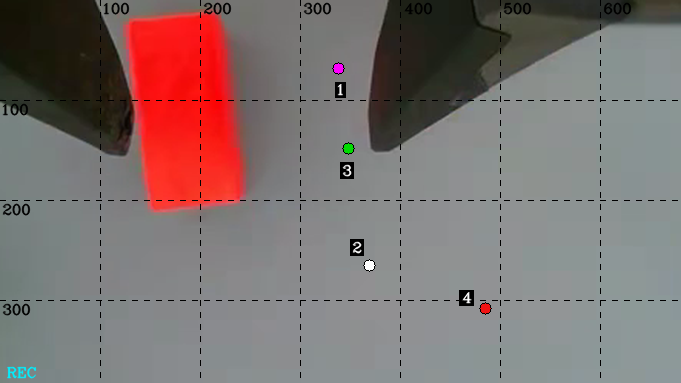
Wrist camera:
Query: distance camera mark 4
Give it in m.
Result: 0.205 meters
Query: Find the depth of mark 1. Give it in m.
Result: 0.191 meters
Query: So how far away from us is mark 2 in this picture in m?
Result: 0.199 meters
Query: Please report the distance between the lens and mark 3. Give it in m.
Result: 0.194 meters
